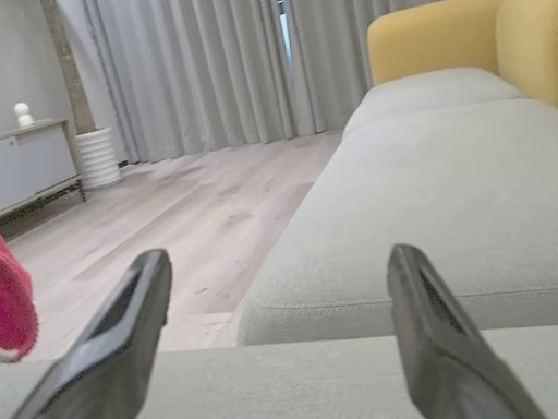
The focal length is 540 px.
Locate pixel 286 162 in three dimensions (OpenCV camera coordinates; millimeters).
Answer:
(39, -260, 2978)

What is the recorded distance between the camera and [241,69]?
12.121ft

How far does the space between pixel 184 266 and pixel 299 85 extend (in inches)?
86.36

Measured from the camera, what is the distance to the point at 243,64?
3.68 m

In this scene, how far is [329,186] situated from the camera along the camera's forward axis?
0.96 meters

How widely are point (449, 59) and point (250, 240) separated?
1.39m

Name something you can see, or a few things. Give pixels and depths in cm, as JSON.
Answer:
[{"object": "low white cabinet", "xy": [10, 168], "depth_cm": 256.7}]

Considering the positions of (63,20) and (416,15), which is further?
(63,20)

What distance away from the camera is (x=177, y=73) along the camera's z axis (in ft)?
12.50

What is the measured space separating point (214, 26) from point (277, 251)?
3225 millimetres

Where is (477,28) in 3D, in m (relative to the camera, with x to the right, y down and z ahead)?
(0.898, -0.814, 2.450)

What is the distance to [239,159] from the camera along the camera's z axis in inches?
131.40

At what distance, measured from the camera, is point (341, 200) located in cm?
83.2

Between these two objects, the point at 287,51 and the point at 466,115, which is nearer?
the point at 466,115

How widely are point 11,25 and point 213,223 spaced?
6.510 feet

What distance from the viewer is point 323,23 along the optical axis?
3.48m

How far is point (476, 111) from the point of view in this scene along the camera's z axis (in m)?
1.32
